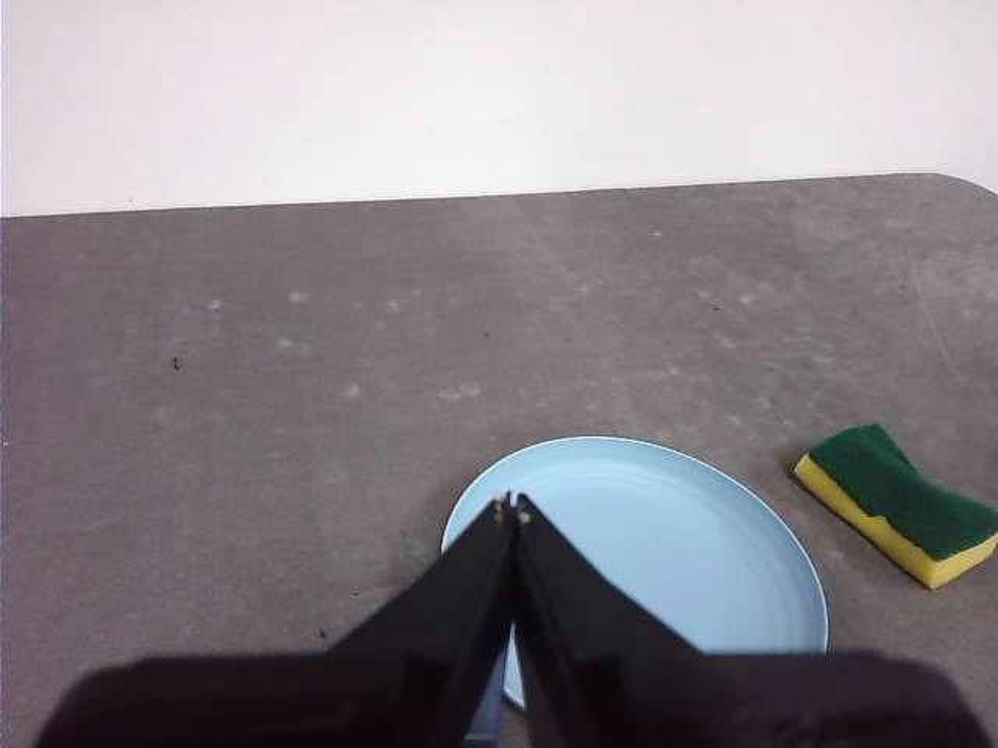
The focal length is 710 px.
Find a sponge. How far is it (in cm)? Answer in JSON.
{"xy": [900, 501], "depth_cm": 43.4}
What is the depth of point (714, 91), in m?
0.853
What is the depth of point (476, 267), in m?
0.689
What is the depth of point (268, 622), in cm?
35.7
